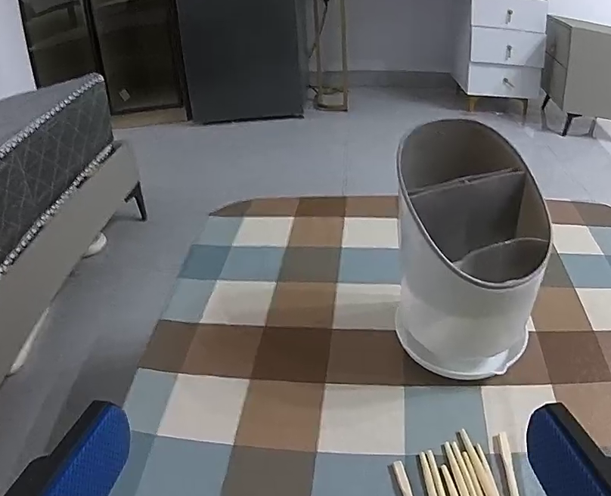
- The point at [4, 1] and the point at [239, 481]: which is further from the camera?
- The point at [4, 1]
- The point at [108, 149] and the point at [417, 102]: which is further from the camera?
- The point at [417, 102]
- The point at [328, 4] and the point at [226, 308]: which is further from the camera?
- The point at [328, 4]
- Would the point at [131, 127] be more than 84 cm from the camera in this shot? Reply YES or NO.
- YES
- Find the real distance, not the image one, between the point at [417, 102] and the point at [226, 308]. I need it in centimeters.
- About 184 cm
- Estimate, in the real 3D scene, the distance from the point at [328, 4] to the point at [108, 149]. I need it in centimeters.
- About 142 cm
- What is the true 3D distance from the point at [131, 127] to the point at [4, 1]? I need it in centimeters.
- About 98 cm
